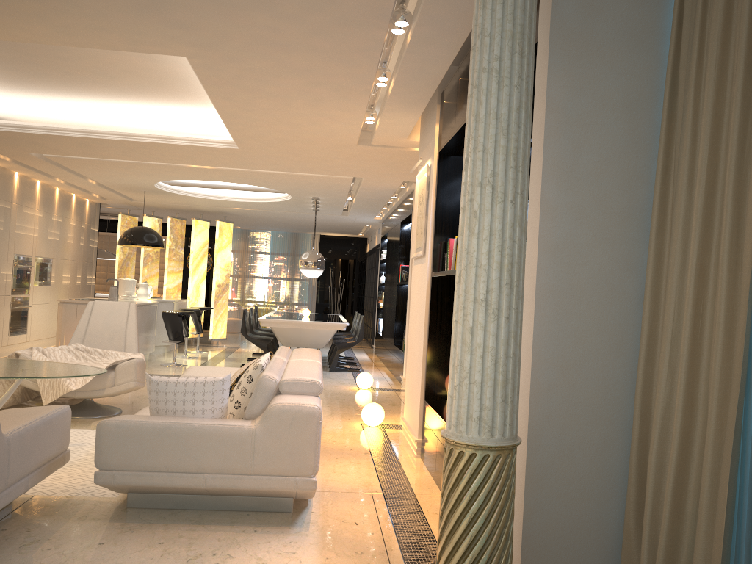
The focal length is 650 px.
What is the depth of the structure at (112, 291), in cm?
920.3
